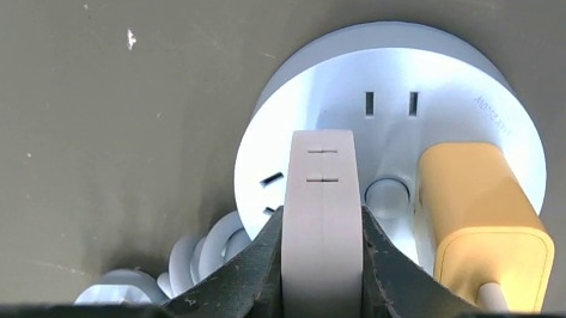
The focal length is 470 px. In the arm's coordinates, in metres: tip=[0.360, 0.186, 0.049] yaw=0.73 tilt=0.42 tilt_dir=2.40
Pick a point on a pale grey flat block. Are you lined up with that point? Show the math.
Pale grey flat block: pixel (322, 166)
Where the gripper would land: (331, 163)
Error right in the image ≈ 0.000 m
Error up in the image ≈ 0.030 m
Image right, in the arm's axes = (cos(yaw), sin(yaw)) = (cos(0.73), sin(0.73)) = (0.745, 0.667)
Image up, in the arm's axes = (-sin(yaw), cos(yaw)) = (-0.667, 0.745)
Move = error right · image right + error up · image up = 0.000 · (0.745, 0.667) + 0.030 · (-0.667, 0.745) = (-0.020, 0.022) m
Target = tip + move = (0.360, 0.186) + (-0.020, 0.022) = (0.340, 0.208) m
Distance to move = √((-0.020)² + 0.022²) = 0.030 m
Lined up (within 0.02 m)? 0.030 ≥ 0.02, so no
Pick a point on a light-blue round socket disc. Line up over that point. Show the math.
Light-blue round socket disc: pixel (303, 90)
Where the gripper would land: (331, 163)
Error right in the image ≈ -0.007 m
Error up in the image ≈ 0.040 m
Image right, in the arm's axes = (cos(yaw), sin(yaw)) = (cos(0.73), sin(0.73)) = (0.745, 0.667)
Image up, in the arm's axes = (-sin(yaw), cos(yaw)) = (-0.667, 0.745)
Move = error right · image right + error up · image up = -0.007 · (0.745, 0.667) + 0.040 · (-0.667, 0.745) = (-0.032, 0.025) m
Target = tip + move = (0.360, 0.186) + (-0.032, 0.025) = (0.328, 0.211) m
Distance to move = √((-0.032)² + 0.025²) = 0.041 m
Lined up before the move (within 0.02 m)? 0.041 ≥ 0.02, so no
